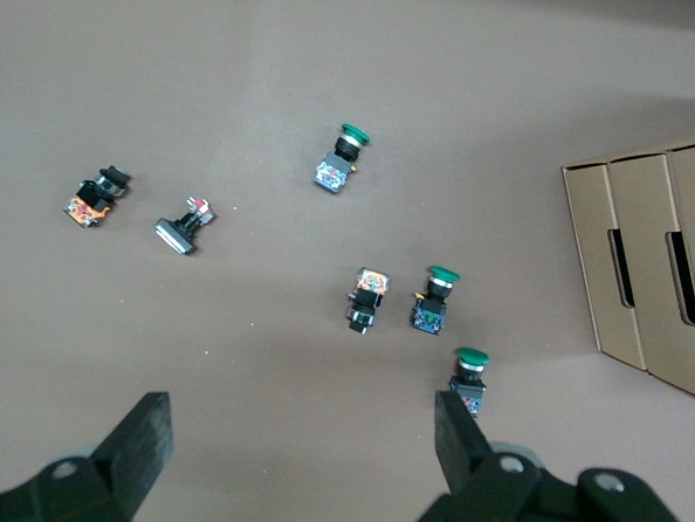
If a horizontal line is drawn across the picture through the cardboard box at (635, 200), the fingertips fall below it.
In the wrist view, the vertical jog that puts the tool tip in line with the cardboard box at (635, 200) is 6.8 cm up.
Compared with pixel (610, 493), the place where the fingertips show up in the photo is higher.
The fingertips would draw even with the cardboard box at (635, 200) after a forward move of 28.8 cm.
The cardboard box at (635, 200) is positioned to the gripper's right.
